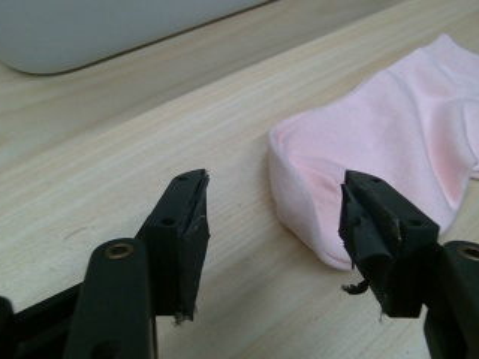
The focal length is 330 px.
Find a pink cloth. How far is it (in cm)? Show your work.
Position in the image: (433, 126)
Endpoints: (367, 80), (446, 228)
Apparent size = √((446 − 367)² + (228 − 80)²) = 168 px
Actual size ≈ 8.7 cm
Depth = focal length × actual size / apparent size = 330 × 8.7 / 168 = 17.1 cm
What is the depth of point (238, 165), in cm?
15.4
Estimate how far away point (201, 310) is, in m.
0.12
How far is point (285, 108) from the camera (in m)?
0.17
